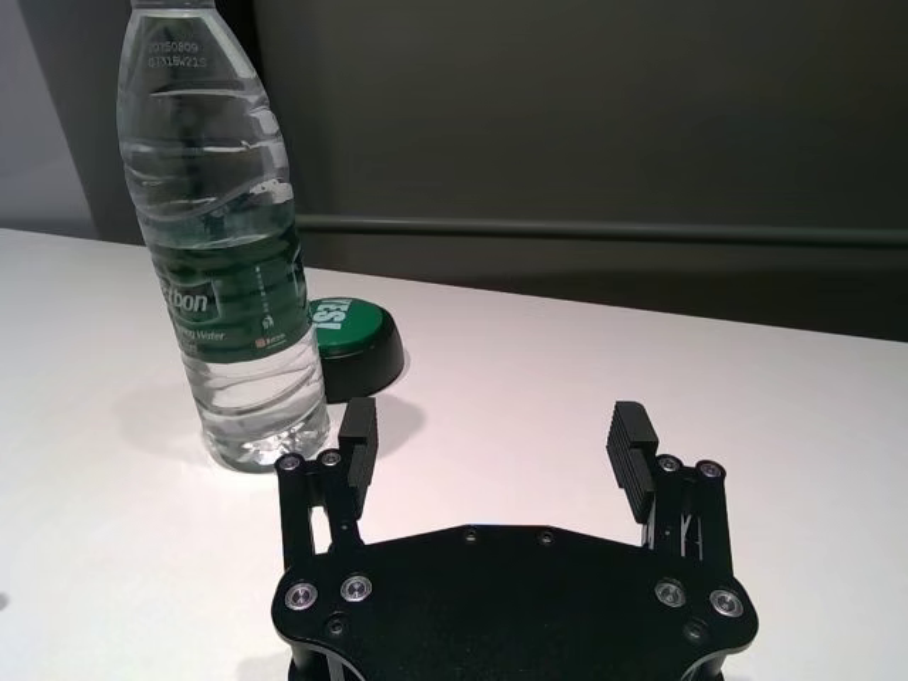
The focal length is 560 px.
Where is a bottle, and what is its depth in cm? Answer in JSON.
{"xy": [203, 155], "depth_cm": 20.0}
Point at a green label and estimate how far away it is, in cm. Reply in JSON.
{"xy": [234, 298], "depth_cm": 22.6}
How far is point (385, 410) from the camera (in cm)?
31.9
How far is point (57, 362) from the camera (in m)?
0.367
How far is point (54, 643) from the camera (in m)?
0.200
